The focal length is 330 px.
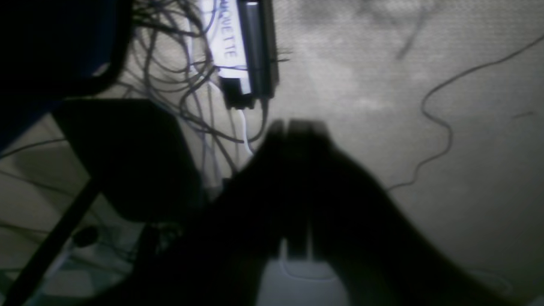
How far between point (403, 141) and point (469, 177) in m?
0.177

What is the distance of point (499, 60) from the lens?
21.70 inches

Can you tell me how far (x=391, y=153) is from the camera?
722mm

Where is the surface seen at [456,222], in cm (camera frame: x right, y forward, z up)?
(47.0, 79.3, -17.7)

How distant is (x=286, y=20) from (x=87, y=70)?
458 millimetres

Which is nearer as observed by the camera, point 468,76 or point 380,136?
point 468,76

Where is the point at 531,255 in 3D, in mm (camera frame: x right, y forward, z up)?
(737, 858, -293)

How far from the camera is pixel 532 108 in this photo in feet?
1.934

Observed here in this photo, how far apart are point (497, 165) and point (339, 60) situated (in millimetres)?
424

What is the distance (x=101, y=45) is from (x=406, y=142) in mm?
646

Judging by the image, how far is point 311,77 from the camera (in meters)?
0.632

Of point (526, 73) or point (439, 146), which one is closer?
point (526, 73)

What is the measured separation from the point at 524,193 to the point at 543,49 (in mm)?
361

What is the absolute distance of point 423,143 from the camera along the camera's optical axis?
2.285ft

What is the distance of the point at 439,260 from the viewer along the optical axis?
0.191 ft

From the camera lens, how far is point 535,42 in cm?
53.4

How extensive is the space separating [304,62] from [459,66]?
0.286 metres

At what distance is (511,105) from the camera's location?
1.937 feet

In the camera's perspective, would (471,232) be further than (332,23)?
Yes

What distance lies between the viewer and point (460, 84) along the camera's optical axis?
576 mm

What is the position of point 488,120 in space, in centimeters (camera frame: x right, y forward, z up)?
(42.7, 61.3, 6.5)
